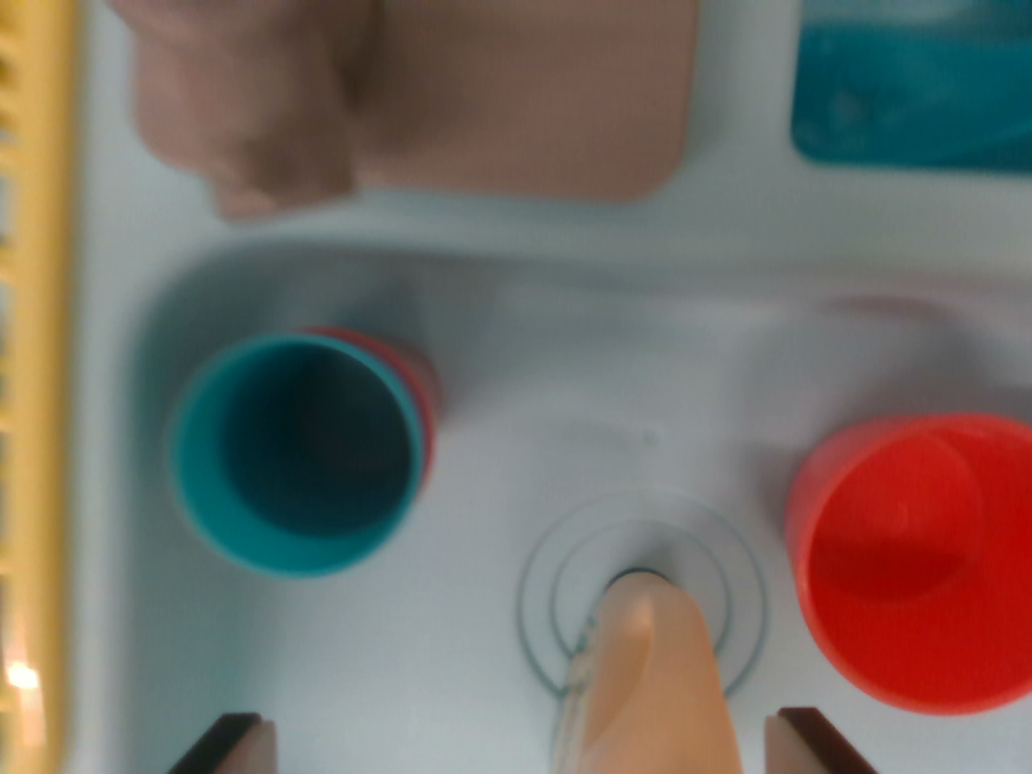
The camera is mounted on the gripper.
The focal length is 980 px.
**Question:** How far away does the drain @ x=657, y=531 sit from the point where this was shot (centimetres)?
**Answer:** 23.5

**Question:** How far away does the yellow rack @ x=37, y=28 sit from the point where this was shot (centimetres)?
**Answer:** 15.2

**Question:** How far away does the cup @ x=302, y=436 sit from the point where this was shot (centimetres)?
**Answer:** 21.7

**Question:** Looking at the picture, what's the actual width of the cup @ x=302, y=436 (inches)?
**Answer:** 1.6

